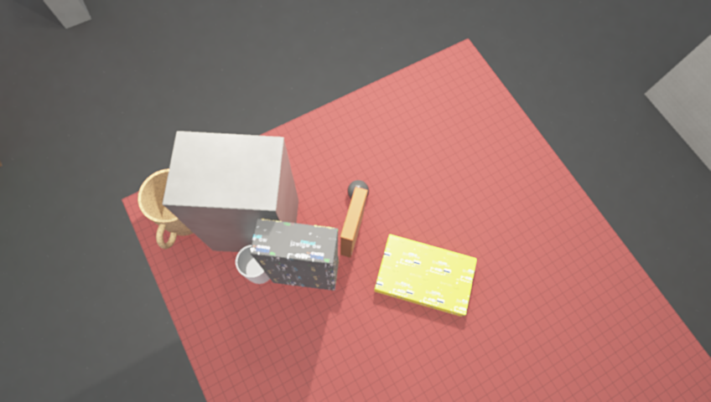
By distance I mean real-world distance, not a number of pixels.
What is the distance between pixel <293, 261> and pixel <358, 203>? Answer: around 167mm
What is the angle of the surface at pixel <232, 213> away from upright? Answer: around 0 deg
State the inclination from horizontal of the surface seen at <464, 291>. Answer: around 0 deg
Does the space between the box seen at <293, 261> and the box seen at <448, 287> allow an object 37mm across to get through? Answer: yes
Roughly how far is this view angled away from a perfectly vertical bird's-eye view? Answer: around 20 deg
